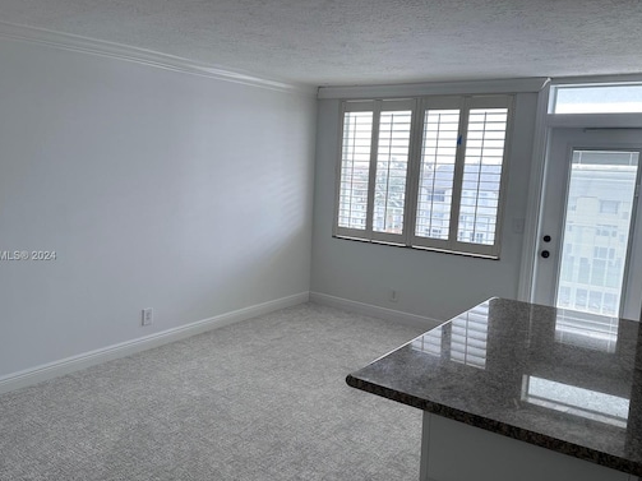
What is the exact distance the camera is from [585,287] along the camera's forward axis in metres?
4.77

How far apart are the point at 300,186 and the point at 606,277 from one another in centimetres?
292

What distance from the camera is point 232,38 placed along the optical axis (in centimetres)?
356

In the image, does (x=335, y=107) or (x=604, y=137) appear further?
(x=335, y=107)

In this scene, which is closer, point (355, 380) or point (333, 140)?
point (355, 380)

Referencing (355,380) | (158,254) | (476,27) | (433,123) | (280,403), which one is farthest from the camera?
(433,123)

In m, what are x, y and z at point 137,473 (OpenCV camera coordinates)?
(-0.90, 1.15, 2.81)

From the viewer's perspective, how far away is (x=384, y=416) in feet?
11.8

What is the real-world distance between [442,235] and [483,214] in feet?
1.39

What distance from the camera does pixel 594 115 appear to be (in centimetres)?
459

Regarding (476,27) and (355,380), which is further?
(476,27)

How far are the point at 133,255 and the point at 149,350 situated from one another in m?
0.78

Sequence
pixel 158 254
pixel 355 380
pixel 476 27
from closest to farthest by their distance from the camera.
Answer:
pixel 355 380 → pixel 476 27 → pixel 158 254

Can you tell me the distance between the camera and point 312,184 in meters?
6.16

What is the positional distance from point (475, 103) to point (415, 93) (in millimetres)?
571

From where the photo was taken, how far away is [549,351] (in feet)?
6.81

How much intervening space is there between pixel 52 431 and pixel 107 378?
0.79 meters

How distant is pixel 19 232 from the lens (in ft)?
11.8

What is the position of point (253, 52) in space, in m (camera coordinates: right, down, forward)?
(-0.47, -1.29, 4.03)

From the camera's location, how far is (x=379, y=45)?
358 centimetres

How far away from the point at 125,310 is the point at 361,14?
9.14ft

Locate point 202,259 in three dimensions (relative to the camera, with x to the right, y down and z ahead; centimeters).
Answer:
(-102, 16, 496)

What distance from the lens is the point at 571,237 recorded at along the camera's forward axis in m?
4.82
